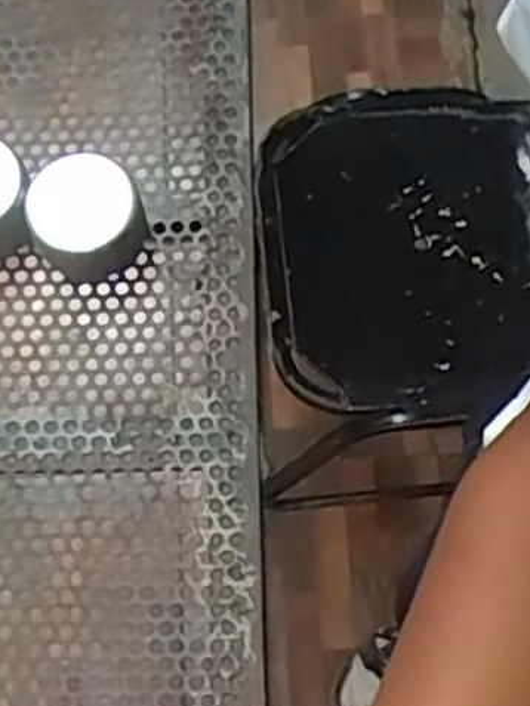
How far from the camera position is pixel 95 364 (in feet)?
2.24

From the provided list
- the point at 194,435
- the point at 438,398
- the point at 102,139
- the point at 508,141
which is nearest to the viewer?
the point at 194,435

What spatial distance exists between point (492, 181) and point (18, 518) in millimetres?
675

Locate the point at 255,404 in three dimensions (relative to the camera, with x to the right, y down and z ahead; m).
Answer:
(-0.007, 0.038, 0.676)

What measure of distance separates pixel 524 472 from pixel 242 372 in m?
0.36

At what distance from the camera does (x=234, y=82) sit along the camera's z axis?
779mm

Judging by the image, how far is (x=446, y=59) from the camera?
184.7cm

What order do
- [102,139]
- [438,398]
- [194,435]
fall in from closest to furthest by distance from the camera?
[194,435], [102,139], [438,398]

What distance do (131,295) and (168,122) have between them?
0.15 meters

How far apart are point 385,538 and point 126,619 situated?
2.558ft

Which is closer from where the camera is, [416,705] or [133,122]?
[416,705]

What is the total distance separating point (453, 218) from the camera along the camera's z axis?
1059 millimetres

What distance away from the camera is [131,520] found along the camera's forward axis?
0.64 meters

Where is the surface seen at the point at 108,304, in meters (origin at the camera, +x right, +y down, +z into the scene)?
(-0.116, -0.036, 0.705)

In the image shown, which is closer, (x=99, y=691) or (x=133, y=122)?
(x=99, y=691)

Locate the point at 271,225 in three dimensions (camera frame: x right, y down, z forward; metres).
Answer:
(0.007, -0.134, 1.021)

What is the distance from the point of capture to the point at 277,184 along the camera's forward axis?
40.97 inches

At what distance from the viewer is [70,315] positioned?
0.70 meters

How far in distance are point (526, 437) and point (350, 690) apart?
100.4 centimetres

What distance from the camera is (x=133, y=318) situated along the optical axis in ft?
2.30

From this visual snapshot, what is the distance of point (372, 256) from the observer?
3.368 ft

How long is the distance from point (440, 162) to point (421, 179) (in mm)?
33

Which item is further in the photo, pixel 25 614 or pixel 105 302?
pixel 105 302
